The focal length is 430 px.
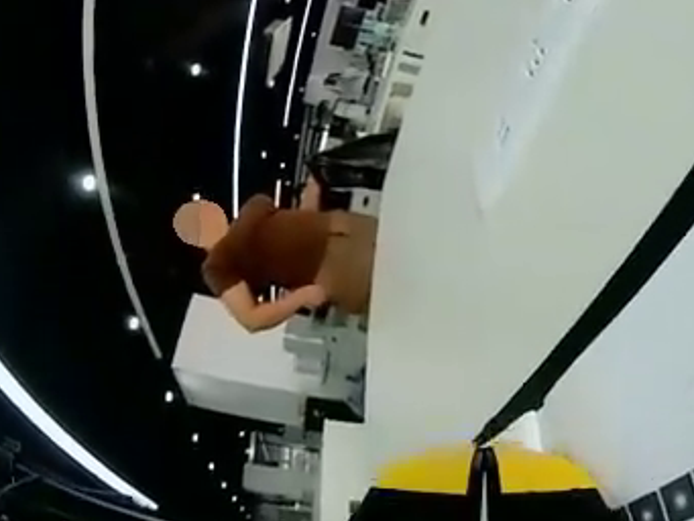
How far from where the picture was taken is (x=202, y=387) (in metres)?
4.436

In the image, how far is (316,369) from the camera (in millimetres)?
4089

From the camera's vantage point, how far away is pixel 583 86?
0.422ft

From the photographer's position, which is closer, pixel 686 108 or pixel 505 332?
pixel 686 108

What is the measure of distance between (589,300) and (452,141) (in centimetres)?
24.9

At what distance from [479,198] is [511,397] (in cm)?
12.6

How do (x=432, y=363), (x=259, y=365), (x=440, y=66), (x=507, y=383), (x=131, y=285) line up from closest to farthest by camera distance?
(x=507, y=383) → (x=432, y=363) → (x=440, y=66) → (x=131, y=285) → (x=259, y=365)

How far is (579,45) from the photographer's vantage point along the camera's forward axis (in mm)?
135

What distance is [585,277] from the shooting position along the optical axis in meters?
0.110

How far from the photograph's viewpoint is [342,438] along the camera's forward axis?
1.834 meters

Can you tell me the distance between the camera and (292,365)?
4325 millimetres

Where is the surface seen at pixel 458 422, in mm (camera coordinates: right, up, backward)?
(52, -81, -198)

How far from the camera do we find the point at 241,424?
4.887 metres

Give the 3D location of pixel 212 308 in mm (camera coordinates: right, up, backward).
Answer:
(-1582, -532, -4804)

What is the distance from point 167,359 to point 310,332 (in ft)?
6.315

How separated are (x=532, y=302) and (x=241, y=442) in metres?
5.447

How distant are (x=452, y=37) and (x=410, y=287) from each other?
29.9 cm

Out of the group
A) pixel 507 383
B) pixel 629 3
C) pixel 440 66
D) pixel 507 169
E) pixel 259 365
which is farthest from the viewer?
pixel 259 365

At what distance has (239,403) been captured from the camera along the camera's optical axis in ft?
14.830

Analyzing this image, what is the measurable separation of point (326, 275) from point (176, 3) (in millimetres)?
3271

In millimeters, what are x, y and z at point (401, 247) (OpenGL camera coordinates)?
(63, 15, -491)

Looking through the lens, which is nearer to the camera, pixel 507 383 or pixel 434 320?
pixel 507 383
